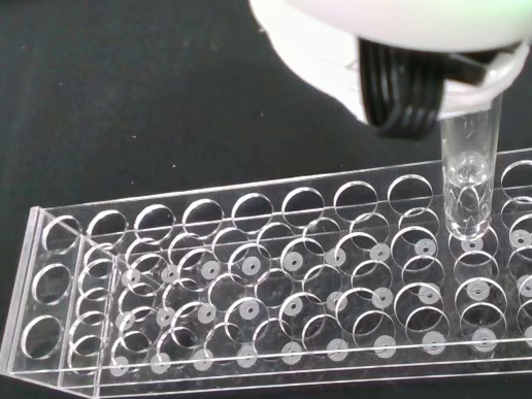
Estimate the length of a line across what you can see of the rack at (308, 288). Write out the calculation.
Real span ≈ 11.2 cm
Edge pixels: (280, 179), (306, 383)
Apparent span = √((306 − 280)² + (383 − 179)²) = 206 px
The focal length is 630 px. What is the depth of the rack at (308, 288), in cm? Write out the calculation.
Distance from the camera = focal length × real span / apparent span = 630 × 11.2 / 206 = 34.3 cm
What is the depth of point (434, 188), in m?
0.338
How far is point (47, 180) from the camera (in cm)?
40.4
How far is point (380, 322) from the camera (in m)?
0.314
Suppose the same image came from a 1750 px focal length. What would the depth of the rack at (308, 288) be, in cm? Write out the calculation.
Distance from the camera = focal length × real span / apparent span = 1750 × 11.2 / 206 = 95.1 cm
